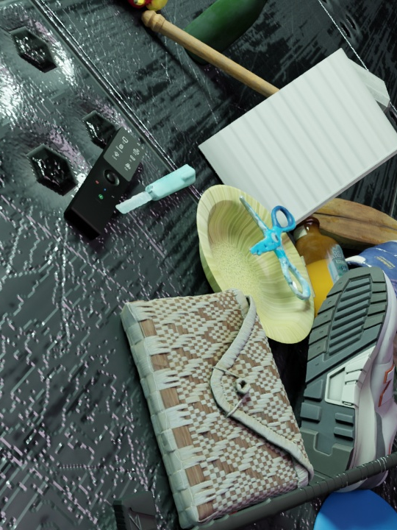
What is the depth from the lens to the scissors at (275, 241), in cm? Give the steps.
Opposite edges: (241, 196), (307, 300)
Real size across the view ≈ 13.7 cm
Size in the image = √((307 - 241)² + (300 - 196)²) = 123 px
Focal length ≈ 670 px
Distance = focal length × real size / size in the image = 670 × 13.7 / 123 = 74.6 cm
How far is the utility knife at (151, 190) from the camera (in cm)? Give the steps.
Opposite edges: (118, 212), (195, 170)
Real size across the view ≈ 8.7 cm
Size in the image = √((195 - 118)² + (212 - 170)²) = 88 px
Distance = focal length × real size / size in the image = 670 × 8.7 / 88 = 66.2 cm
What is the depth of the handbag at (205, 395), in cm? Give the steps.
Opposite edges: (180, 296), (242, 510)
Real size across the view ≈ 18.2 cm
Size in the image = √((242 - 180)² + (510 - 296)²) = 223 px
Distance = focal length × real size / size in the image = 670 × 18.2 / 223 = 54.7 cm
